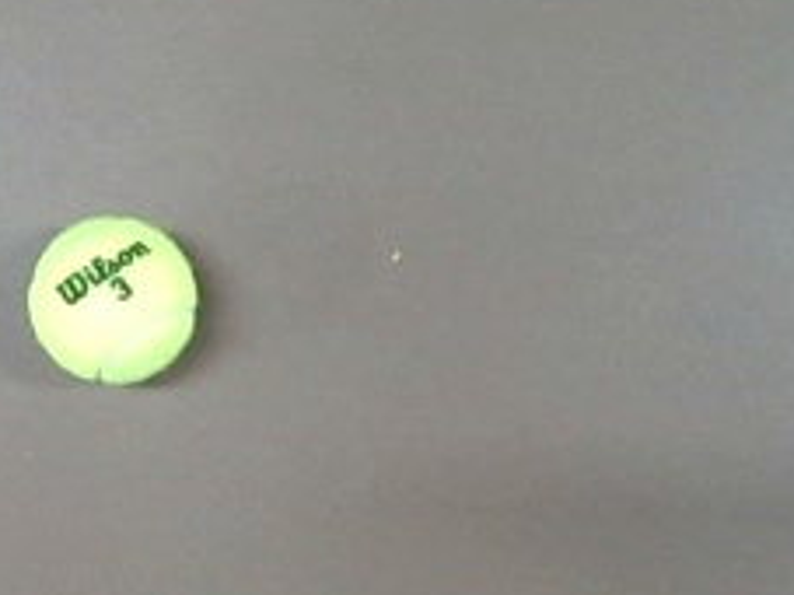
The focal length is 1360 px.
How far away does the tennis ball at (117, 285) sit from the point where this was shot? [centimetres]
53.6
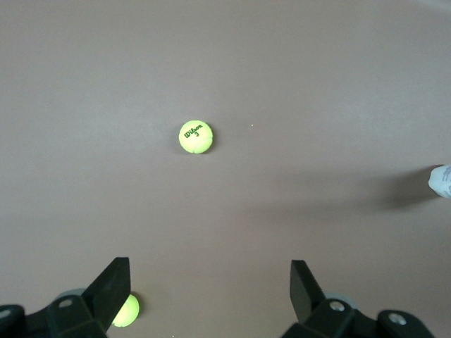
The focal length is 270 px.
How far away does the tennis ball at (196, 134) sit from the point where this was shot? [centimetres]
54.1
